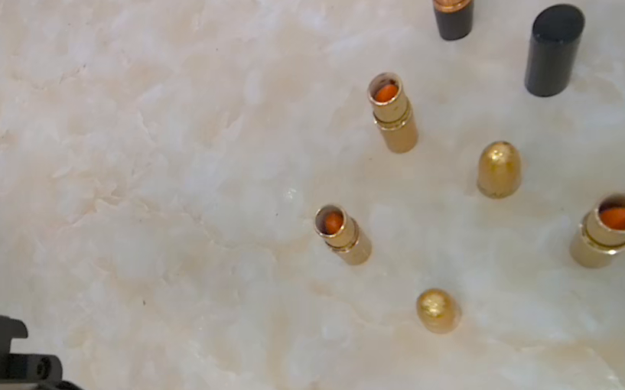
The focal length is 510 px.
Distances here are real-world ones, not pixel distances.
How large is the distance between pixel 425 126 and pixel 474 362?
126mm

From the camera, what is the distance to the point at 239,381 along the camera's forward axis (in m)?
0.30

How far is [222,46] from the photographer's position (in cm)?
38.6

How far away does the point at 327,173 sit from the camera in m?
0.33

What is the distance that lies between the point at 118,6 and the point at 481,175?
0.33 m

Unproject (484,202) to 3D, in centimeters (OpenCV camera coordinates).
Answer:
(8.7, 0.5, 30.0)

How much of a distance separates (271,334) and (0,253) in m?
0.26

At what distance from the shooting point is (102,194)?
0.38 m

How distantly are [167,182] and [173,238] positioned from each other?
0.04m

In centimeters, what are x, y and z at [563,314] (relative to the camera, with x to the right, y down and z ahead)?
(11.6, 5.5, 27.4)

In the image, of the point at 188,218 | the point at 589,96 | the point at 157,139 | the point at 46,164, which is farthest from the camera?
the point at 46,164

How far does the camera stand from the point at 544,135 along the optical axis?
30.4 cm

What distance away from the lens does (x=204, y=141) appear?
36.5 cm

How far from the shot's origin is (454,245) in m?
0.30

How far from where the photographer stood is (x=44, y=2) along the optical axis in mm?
466

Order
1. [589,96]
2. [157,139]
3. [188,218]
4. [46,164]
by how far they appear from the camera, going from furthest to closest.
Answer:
1. [46,164]
2. [157,139]
3. [188,218]
4. [589,96]

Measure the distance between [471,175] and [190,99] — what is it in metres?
0.20

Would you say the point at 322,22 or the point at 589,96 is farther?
the point at 322,22

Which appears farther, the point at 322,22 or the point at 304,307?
the point at 322,22

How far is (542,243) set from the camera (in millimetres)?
286

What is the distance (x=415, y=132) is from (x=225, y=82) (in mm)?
143

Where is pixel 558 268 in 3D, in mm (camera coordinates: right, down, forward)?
(115, 35, 281)
